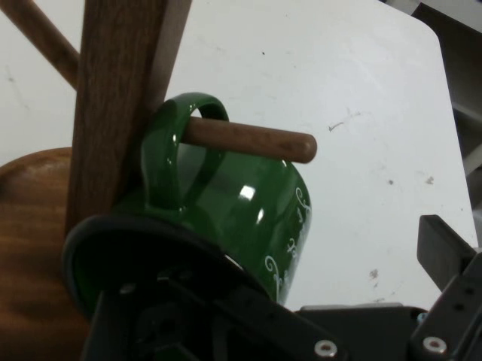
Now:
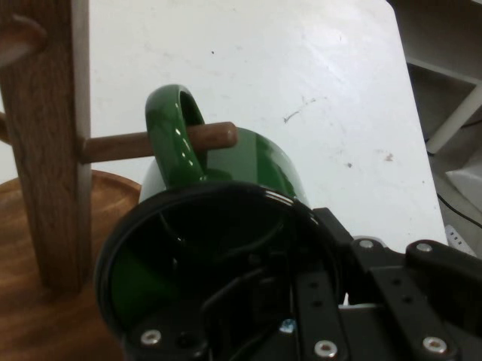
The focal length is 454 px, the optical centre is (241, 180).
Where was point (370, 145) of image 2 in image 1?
[412, 165]
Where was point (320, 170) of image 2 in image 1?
[362, 183]
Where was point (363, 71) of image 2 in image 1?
[407, 93]
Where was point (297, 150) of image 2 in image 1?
[340, 160]
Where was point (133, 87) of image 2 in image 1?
[184, 75]
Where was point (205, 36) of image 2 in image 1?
[256, 36]
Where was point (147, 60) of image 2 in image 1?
[200, 51]
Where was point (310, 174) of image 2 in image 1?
[352, 186]
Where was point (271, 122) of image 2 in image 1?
[316, 128]
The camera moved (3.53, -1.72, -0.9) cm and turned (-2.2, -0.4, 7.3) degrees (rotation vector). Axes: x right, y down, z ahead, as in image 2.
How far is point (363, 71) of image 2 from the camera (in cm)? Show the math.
Same point in image 1: (407, 93)
Lens distortion: small
Corrected for the turn = (407, 93) rotated by (2.2, 0.4, -7.3) degrees = (398, 54)
Shift in x = 398 - 363 = 35 px
Pixels from centre = 398 - 241 = 157 px
Depth = (focal length * move right - pixels from centre * move ahead) / shift = (454 * 3.53 - 157 * (-0.9)) / 35 = (1602.62 - (-141.3)) / 35 = 1743.92 / 35 = 49.8 cm
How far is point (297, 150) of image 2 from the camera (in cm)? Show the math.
Same point in image 1: (340, 160)
Lens distortion: small
Corrected for the turn = (340, 160) rotated by (2.2, 0.4, -7.3) degrees = (339, 130)
Shift in x = 339 - 297 = 42 px
Pixels from centre = 339 - 241 = 98 px
Depth = (focal length * move right - pixels from centre * move ahead) / shift = (454 * 3.53 - 98 * (-0.9)) / 42 = (1602.62 - (-88.2)) / 42 = 1690.82 / 42 = 40.3 cm
